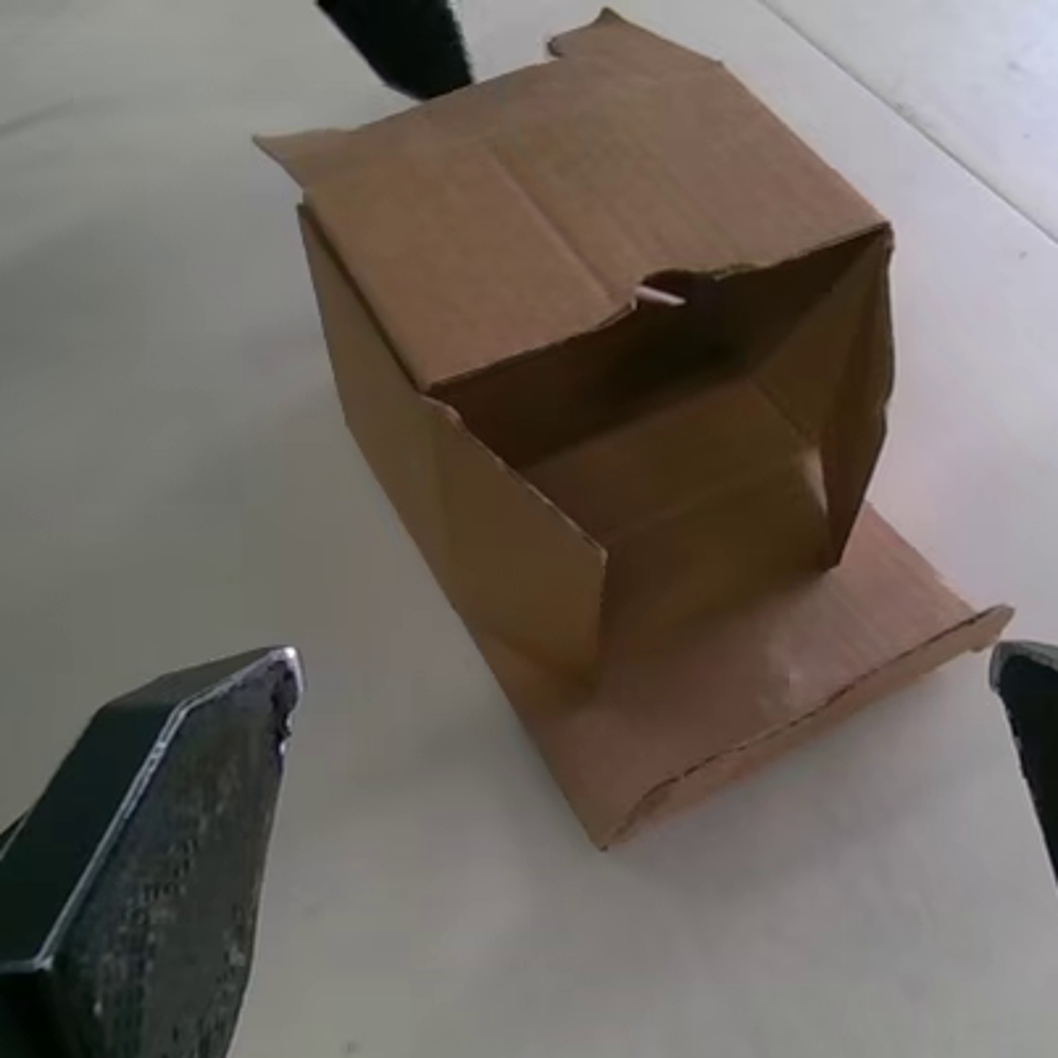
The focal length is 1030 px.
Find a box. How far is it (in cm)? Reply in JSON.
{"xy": [606, 296], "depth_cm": 19.2}
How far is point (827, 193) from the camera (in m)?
0.207
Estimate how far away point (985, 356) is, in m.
0.260
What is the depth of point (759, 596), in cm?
22.4
